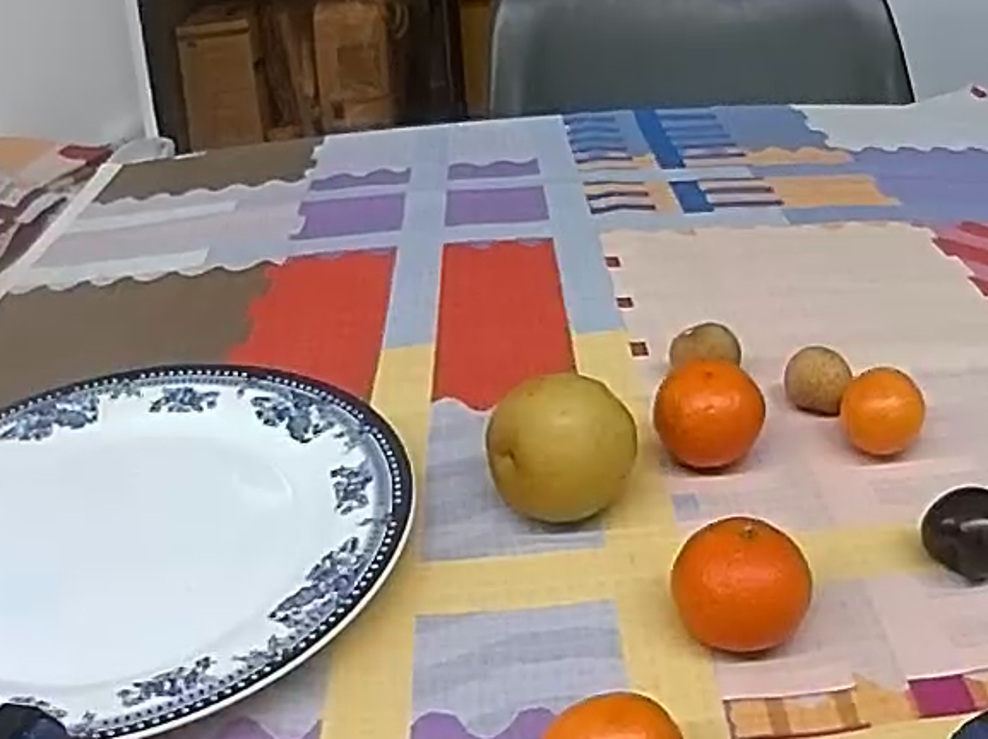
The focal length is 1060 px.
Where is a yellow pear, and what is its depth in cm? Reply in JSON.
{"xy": [562, 449], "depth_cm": 32.9}
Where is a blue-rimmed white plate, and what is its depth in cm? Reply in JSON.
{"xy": [117, 551], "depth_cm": 34.3}
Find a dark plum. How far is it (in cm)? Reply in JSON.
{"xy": [964, 534], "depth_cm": 30.3}
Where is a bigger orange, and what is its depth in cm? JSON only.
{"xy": [742, 585], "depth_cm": 28.0}
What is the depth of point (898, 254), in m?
0.53
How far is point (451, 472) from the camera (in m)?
0.38
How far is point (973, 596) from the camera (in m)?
0.30
